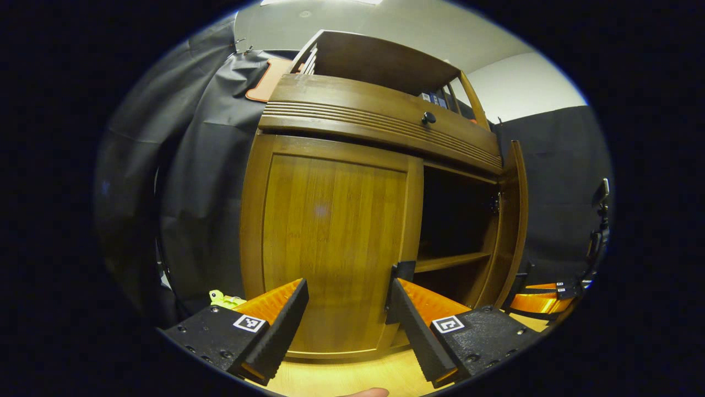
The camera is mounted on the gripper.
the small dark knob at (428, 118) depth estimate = 26.0 cm
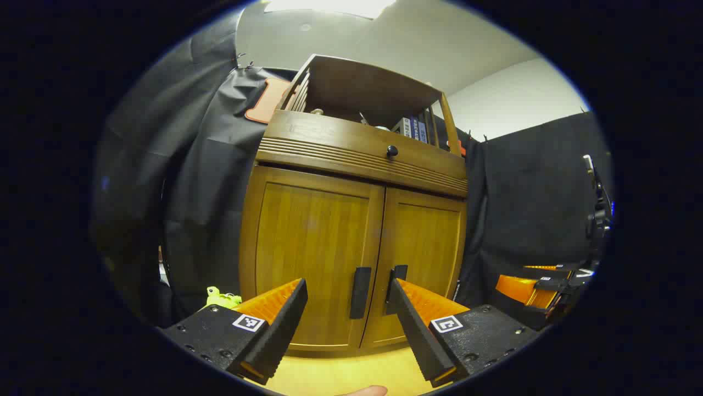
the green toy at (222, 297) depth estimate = 32.0 cm
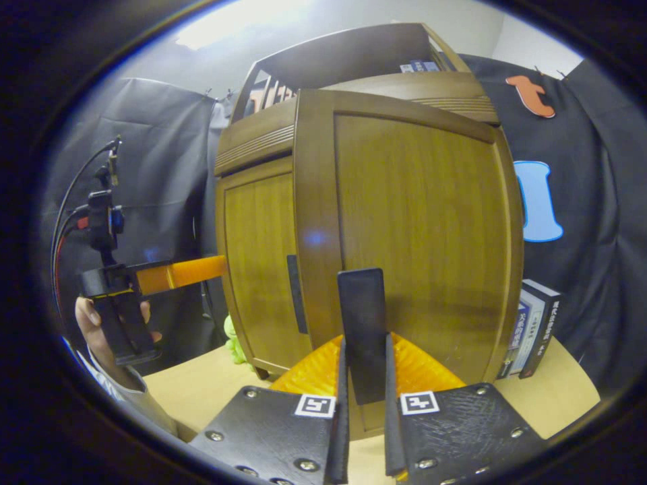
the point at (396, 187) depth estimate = 14.9 cm
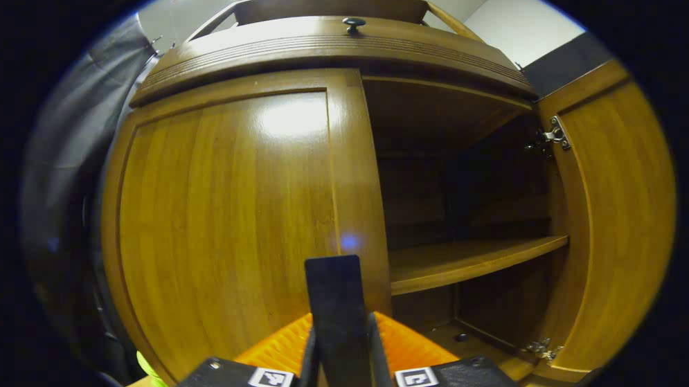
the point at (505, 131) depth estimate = 27.8 cm
